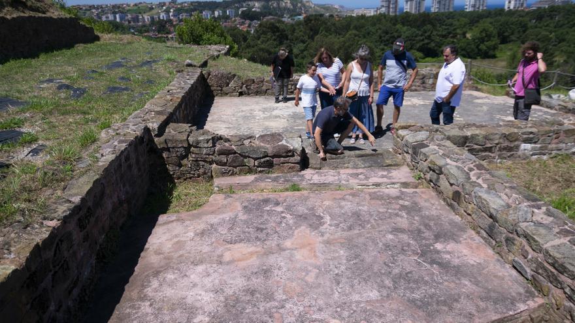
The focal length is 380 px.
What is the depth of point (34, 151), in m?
4.789
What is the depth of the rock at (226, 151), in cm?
562.9
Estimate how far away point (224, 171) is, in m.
5.699
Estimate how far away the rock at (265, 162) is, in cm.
571.1
